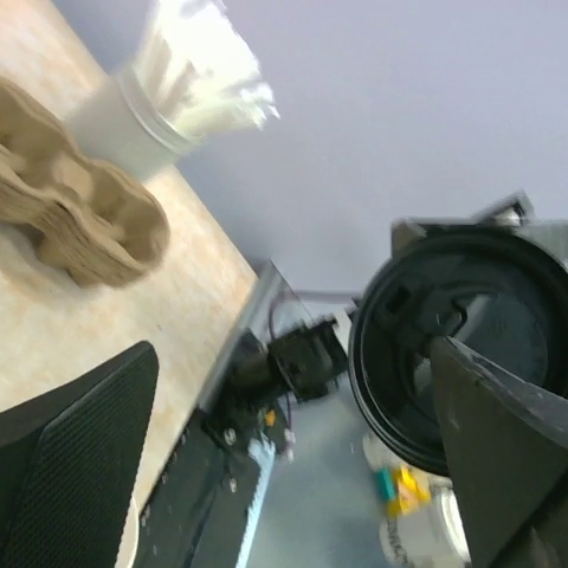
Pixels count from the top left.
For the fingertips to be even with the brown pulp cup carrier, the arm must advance 0.26m.
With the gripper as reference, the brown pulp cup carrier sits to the left.
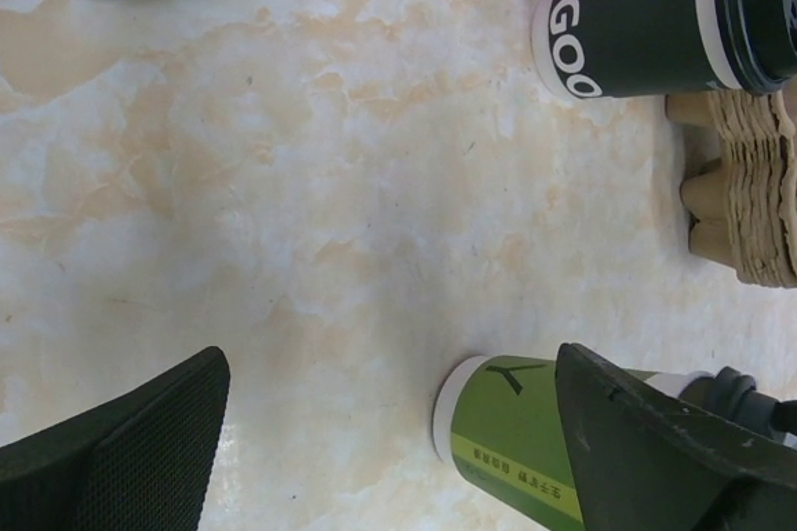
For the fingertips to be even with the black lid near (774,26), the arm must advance 0.15m.
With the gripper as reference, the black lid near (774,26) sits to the right.
